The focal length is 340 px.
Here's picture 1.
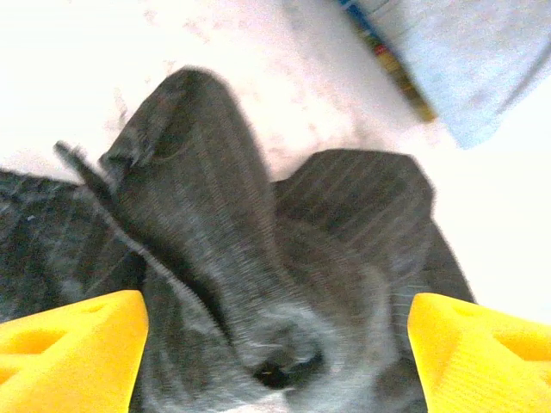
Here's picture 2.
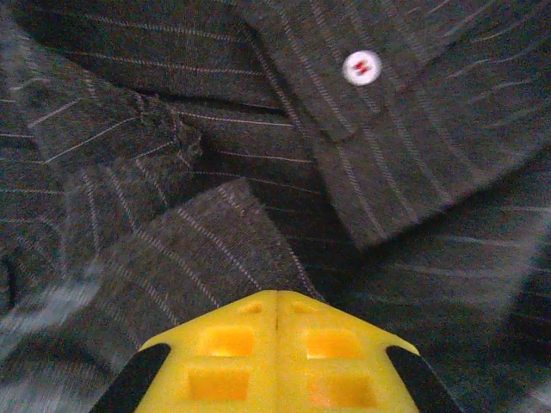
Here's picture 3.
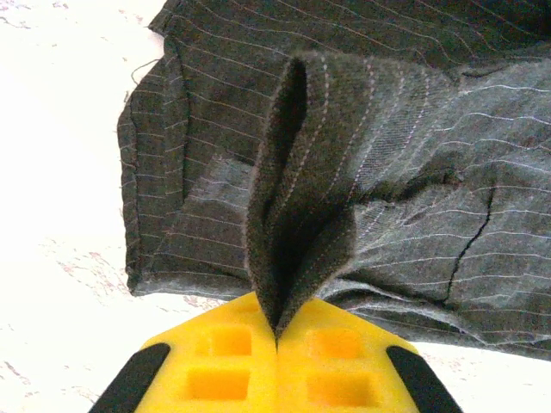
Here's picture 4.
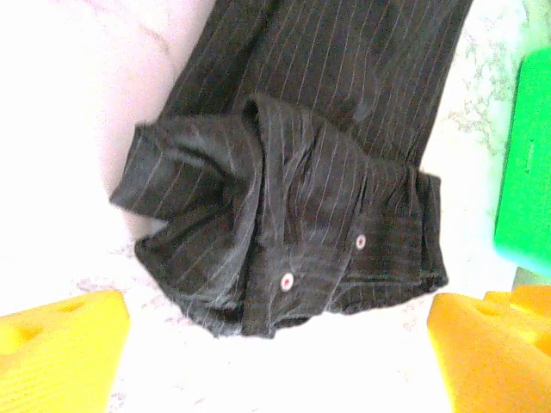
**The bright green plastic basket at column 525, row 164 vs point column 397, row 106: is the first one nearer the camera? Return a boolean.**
False

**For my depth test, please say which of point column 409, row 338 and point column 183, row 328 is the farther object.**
point column 409, row 338

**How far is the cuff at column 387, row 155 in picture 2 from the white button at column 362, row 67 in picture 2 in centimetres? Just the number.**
3.1

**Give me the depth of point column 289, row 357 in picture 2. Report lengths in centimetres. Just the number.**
6.1

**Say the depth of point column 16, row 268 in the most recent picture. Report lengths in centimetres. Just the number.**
15.9

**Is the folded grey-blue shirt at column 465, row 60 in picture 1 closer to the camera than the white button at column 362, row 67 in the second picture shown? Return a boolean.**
False

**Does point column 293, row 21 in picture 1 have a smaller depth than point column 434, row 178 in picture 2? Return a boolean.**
False

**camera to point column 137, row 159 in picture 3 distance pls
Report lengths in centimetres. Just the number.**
19.3

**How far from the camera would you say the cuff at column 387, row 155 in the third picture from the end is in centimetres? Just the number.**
11.3

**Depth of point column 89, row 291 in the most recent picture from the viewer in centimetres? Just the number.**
18.0

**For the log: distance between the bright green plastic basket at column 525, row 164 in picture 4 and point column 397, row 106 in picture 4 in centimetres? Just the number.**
29.8

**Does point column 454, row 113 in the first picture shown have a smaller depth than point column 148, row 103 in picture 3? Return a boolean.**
False

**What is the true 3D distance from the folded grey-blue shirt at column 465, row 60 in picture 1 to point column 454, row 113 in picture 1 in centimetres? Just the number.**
4.4

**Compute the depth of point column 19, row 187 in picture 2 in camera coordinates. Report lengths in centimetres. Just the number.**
12.1

